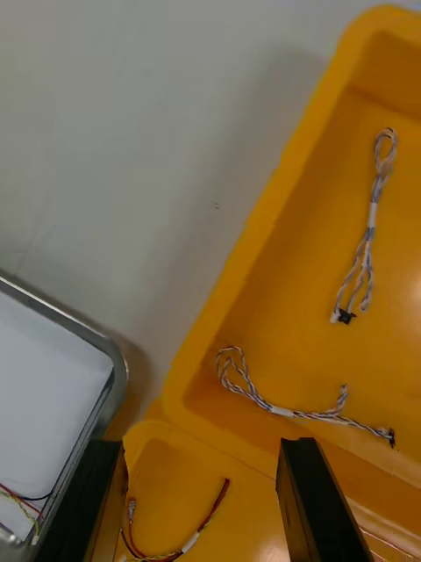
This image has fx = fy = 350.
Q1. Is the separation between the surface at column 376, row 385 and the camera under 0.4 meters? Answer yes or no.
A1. yes

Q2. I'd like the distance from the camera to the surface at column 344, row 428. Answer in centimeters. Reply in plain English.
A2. From the lens, the surface at column 344, row 428 is about 30 centimeters away.

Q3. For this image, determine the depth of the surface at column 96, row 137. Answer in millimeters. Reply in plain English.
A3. The camera is separated from the surface at column 96, row 137 by 302 millimeters.

